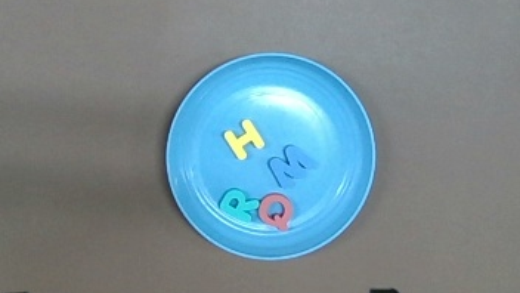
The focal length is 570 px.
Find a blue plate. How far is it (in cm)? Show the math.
Location: (271, 139)
Opposite edges: (167, 156), (374, 156)
Apparent size = 374 − 167 = 207 px
True size ≈ 19.6 cm
Distance = focal length × true size ÷ apparent size = 570 × 19.6 ÷ 207 = 54.0 cm
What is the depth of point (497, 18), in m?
0.56
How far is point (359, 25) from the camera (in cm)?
55.8
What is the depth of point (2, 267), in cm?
56.6
